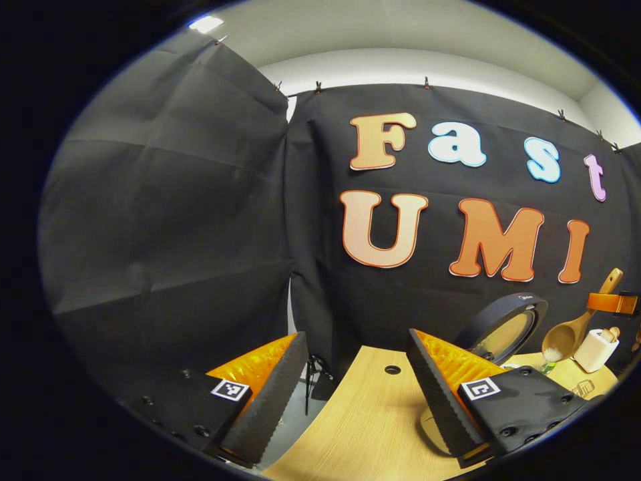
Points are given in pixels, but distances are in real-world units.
Let me check the distance from the spot at x=472, y=113 to the spot at x=314, y=87. No need to be exact. Best guess: 80 centimetres.
How far into the scene is the spot at x=355, y=285, counting from the camera? No need to be exact. It's 84 centimetres away.
In this picture, how far from the camera is the spot at x=236, y=278? No need to be exact. 66 centimetres or so.
